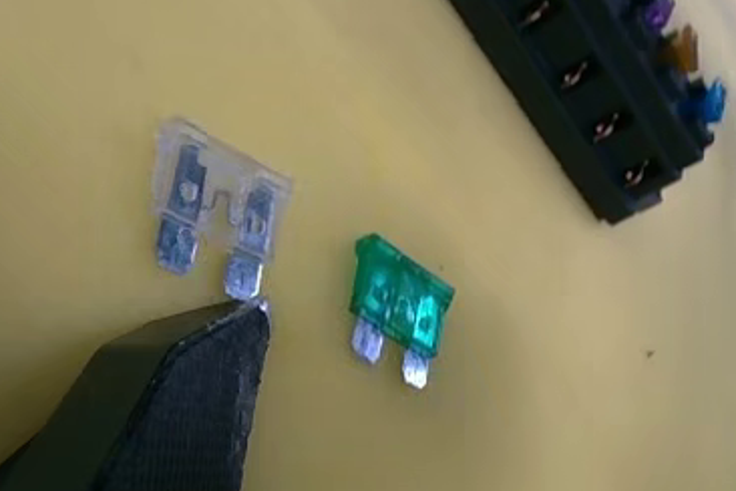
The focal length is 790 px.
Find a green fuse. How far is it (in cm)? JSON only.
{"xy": [399, 304], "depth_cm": 12.0}
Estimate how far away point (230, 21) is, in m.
0.12
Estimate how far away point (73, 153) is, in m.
0.09
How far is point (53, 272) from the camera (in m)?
0.08
